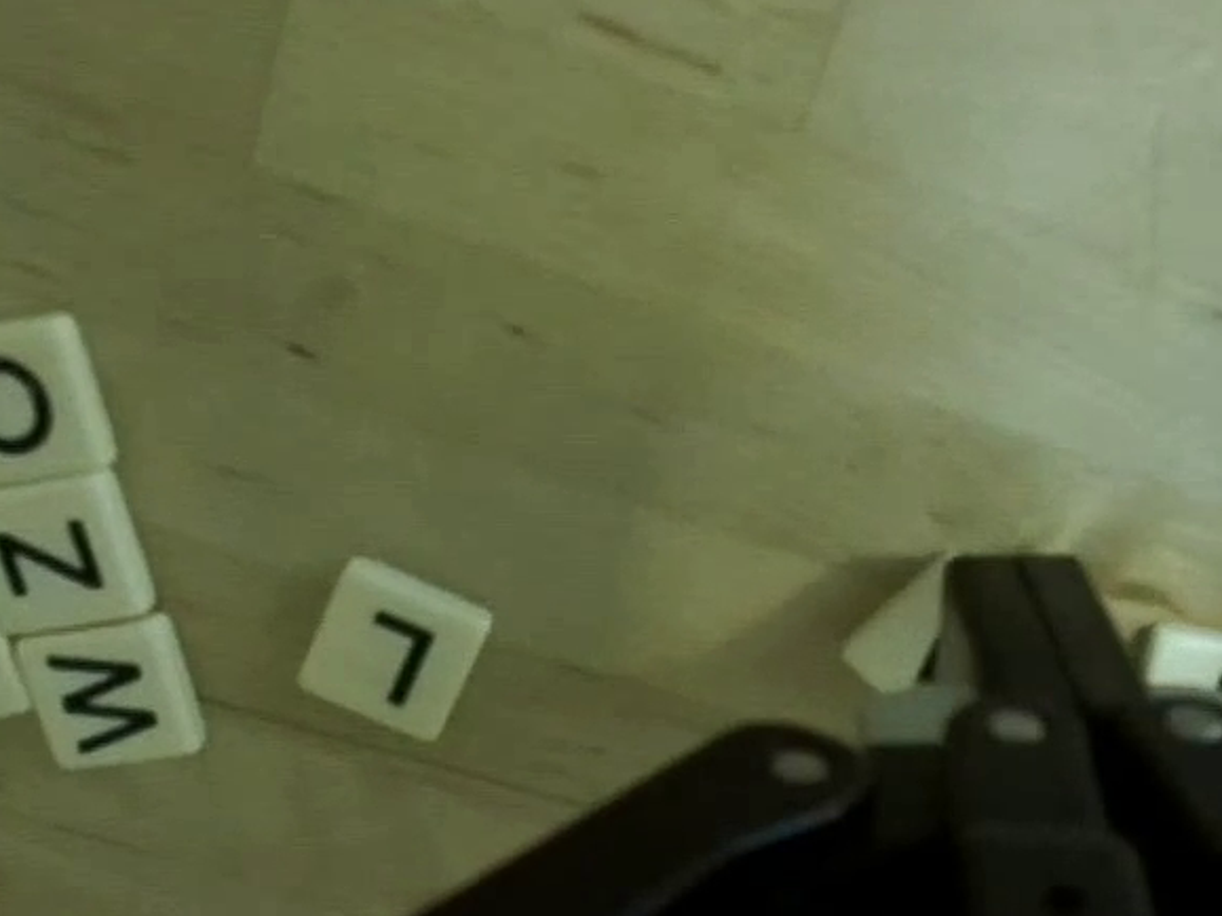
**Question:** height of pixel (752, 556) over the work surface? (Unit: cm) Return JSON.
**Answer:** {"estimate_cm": 0.0}

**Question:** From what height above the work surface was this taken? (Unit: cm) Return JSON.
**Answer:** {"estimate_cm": 17.0}

